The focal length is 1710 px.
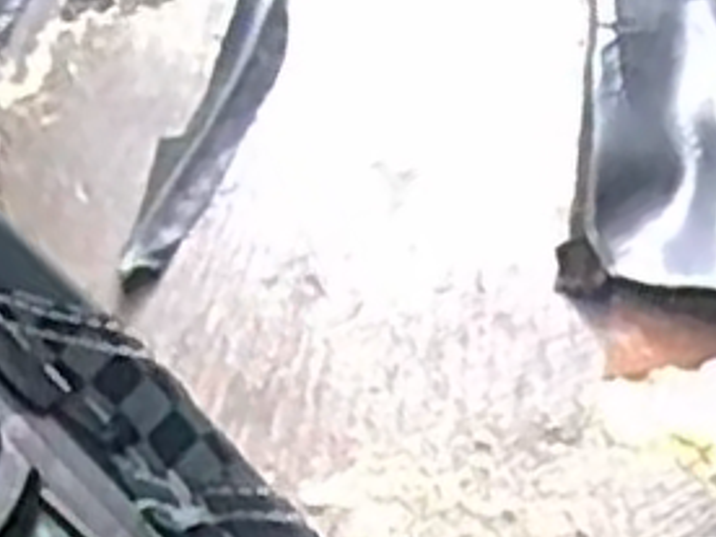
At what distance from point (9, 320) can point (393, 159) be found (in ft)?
1.997

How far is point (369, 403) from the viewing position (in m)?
0.941

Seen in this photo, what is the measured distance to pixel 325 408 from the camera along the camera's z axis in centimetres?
93.9

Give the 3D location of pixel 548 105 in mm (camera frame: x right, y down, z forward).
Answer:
(120, -103, 1091)

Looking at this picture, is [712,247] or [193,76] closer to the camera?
[712,247]

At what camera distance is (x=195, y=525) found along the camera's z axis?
1.466 ft

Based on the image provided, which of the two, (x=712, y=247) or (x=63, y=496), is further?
(x=712, y=247)

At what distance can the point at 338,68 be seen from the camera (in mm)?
1112

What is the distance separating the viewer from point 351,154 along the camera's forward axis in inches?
41.99

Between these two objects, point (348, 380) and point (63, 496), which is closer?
point (63, 496)

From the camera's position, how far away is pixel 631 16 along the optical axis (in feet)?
3.494

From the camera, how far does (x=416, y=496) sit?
2.954 ft

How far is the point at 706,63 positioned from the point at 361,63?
0.718 ft

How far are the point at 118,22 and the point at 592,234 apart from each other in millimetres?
369

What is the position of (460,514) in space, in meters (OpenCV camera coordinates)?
(0.053, 0.128, 0.893)

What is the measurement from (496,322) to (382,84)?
208 mm

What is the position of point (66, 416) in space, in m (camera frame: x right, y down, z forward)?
(-0.079, 0.040, 0.462)

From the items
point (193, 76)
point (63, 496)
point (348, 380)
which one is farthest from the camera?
point (193, 76)

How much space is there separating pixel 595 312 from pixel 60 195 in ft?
1.083

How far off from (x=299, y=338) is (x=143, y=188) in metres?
0.154

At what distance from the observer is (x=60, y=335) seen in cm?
47.0

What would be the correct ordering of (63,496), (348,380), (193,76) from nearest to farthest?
1. (63,496)
2. (348,380)
3. (193,76)

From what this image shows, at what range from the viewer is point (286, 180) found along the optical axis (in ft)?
3.451
